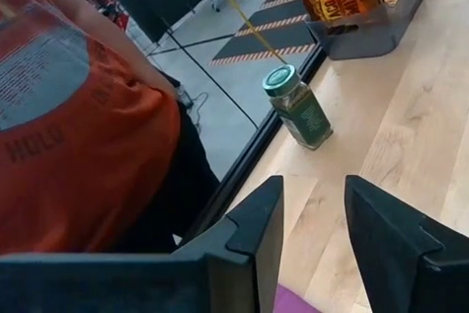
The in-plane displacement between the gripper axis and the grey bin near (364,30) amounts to 0.112 meters right and 0.045 meters up.
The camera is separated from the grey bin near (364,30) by 0.477 meters.
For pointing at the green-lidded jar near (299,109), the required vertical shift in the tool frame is down.
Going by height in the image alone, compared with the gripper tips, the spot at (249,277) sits lower.
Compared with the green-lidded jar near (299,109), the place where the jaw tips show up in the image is lower.
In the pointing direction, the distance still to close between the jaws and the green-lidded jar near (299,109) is 0.280 meters.
